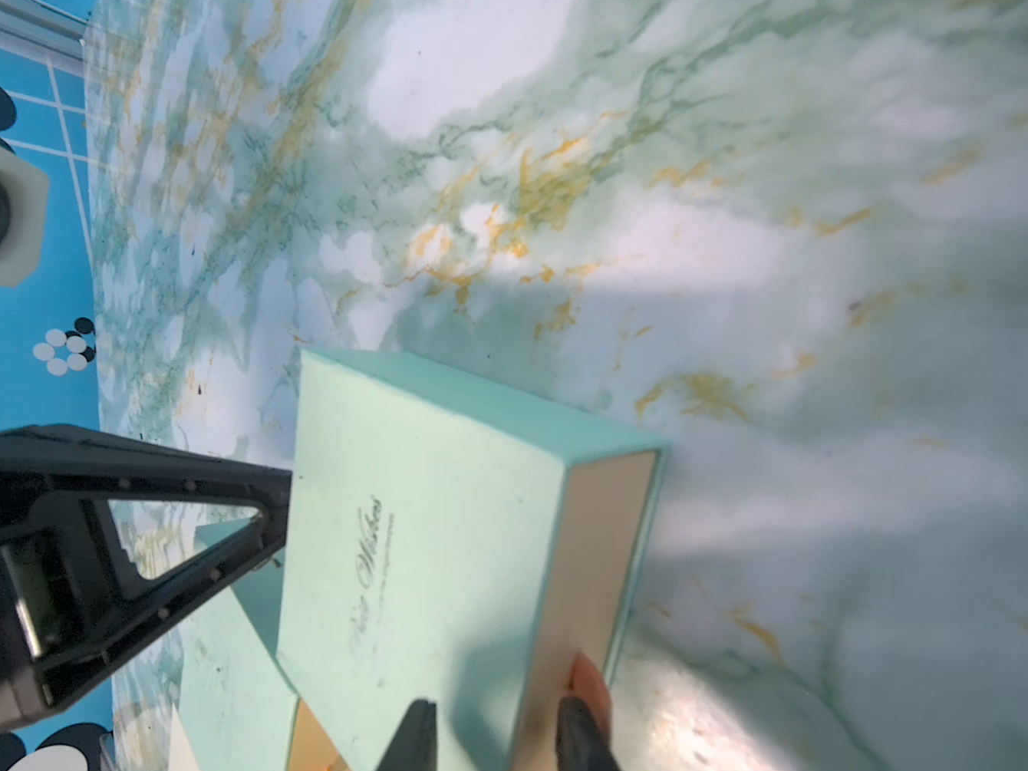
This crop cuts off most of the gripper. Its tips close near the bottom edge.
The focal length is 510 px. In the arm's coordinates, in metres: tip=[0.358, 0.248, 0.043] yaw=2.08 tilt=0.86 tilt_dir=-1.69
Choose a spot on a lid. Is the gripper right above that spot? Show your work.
Lid: at (433, 525)
Spot straight below the gripper: (483, 729)
Gap right in the picture ~ -0.012 m
Gap up in the picture ~ 0.034 m
Picture right, in the arm's axes = (cos(yaw), sin(yaw)) = (cos(2.08), sin(2.08)) = (-0.487, 0.873)
Picture up, in the arm's axes = (-sin(yaw), cos(yaw)) = (-0.873, -0.487)
Move = gap right * picture right + gap up * picture up = -0.012 * (-0.487, 0.873) + 0.034 * (-0.873, -0.487) = (-0.024, -0.027) m
New position = tip + move = (0.358, 0.248) + (-0.024, -0.027) = (0.334, 0.221) m
Length of the move = sqrt((-0.024)**2 + (-0.027)**2) = 0.036 m
Lined up (within 0.02 m)? 0.036 >= 0.02, so no
